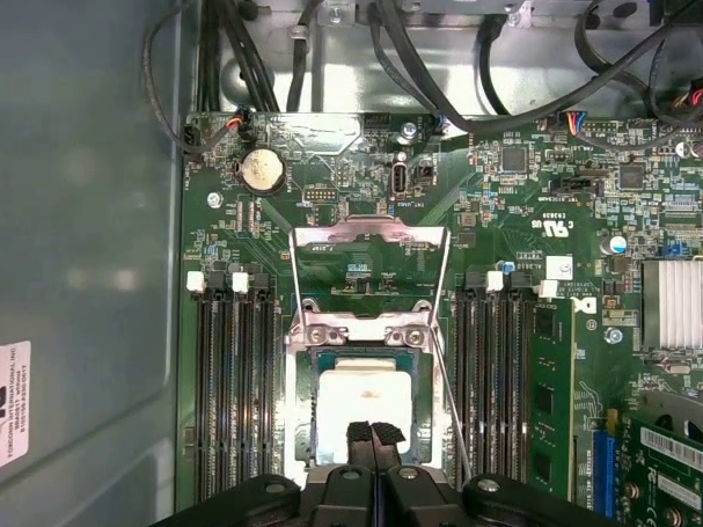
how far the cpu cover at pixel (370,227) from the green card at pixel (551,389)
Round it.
4 inches
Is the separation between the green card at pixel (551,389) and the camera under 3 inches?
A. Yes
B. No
B
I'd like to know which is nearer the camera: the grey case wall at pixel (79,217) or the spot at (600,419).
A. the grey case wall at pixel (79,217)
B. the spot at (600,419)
A
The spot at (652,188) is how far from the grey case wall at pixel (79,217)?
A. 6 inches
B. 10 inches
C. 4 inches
B
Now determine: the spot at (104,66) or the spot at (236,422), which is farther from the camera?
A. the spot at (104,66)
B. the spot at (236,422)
B
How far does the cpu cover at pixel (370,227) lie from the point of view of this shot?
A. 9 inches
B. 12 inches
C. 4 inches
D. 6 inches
A
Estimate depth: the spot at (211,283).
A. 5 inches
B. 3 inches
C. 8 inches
C
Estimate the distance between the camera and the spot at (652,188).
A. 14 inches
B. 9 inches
B
